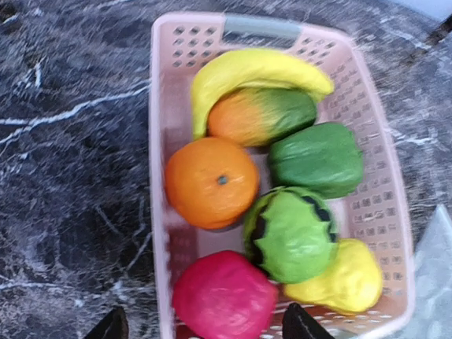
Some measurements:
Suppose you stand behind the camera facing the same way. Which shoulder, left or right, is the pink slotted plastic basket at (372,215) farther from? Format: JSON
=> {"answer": "left"}
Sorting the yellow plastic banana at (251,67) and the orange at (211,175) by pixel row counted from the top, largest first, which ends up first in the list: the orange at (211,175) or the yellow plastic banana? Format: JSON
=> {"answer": "the orange"}
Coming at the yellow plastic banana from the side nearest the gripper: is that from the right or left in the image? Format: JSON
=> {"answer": "left"}
